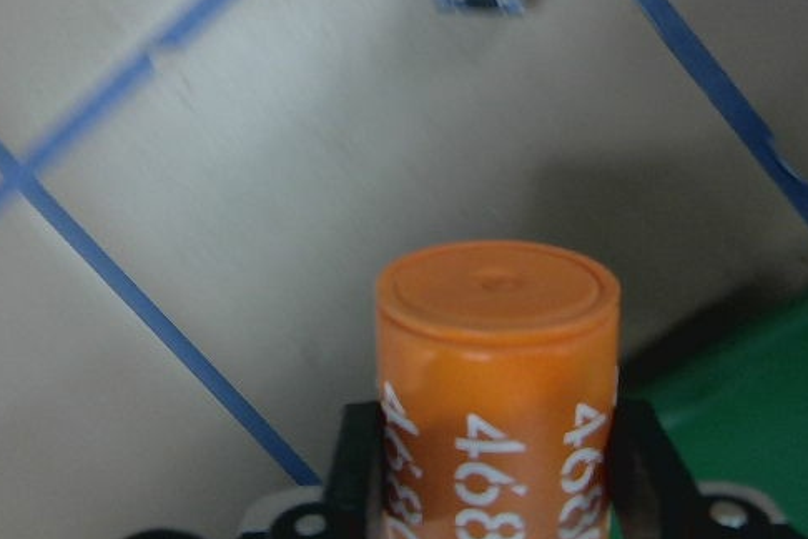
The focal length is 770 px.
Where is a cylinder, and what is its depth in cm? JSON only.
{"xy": [497, 400], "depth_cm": 13.1}
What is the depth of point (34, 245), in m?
0.329
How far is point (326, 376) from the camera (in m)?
0.332
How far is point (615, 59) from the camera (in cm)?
28.5
